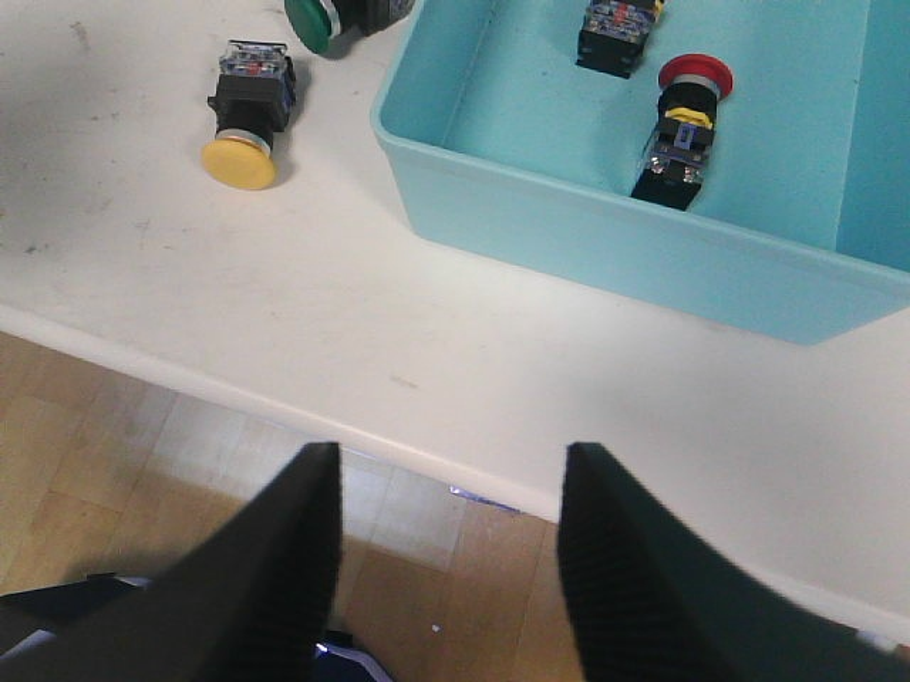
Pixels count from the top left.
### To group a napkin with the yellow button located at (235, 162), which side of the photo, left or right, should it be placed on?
Left.

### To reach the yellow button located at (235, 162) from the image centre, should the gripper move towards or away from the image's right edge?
Away from.

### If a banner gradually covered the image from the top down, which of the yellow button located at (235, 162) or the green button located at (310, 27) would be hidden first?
The green button.

